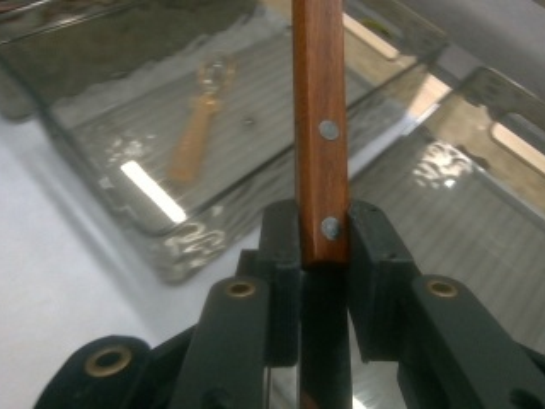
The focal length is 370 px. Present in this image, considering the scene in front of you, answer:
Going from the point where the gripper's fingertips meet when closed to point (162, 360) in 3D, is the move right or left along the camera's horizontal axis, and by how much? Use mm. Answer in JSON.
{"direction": "left", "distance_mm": 32}

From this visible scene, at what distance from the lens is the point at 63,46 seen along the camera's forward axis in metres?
0.24

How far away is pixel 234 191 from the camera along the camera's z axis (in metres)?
0.18

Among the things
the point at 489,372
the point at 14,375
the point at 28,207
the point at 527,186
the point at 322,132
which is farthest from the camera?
the point at 527,186

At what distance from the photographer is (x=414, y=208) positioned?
0.28 meters

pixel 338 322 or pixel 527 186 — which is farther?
pixel 527 186

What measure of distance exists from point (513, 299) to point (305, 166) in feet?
0.78

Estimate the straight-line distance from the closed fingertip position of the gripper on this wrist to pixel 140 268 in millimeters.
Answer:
157

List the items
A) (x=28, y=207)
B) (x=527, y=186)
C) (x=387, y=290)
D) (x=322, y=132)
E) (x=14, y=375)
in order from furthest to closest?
(x=527, y=186) → (x=28, y=207) → (x=14, y=375) → (x=322, y=132) → (x=387, y=290)

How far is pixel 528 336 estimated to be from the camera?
0.24 meters

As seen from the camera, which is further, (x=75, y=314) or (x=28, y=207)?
(x=28, y=207)

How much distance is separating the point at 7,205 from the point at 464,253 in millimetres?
316

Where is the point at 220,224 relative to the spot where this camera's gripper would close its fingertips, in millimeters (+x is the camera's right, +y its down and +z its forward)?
(-41, 2, 91)

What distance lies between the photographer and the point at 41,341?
0.21 m

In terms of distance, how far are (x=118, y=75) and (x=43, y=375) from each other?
0.670 feet

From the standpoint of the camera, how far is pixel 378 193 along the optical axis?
0.932ft

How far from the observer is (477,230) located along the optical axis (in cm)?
28.0

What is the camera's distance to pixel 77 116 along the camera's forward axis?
27.7cm

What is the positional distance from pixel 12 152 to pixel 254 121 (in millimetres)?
174

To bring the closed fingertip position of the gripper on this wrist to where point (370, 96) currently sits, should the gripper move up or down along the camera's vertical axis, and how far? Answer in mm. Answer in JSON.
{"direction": "up", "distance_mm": 77}

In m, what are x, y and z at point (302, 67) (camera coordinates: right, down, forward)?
(0.009, -0.042, 0.112)

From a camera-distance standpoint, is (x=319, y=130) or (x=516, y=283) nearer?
(x=319, y=130)

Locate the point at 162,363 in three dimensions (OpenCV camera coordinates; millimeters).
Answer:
(-19, 28, 64)

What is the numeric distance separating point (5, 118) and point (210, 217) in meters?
0.20

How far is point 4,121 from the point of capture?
0.27 metres

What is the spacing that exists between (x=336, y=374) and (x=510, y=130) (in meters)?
0.27

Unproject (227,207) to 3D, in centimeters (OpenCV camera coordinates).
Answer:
(-2.3, 0.1, 19.3)
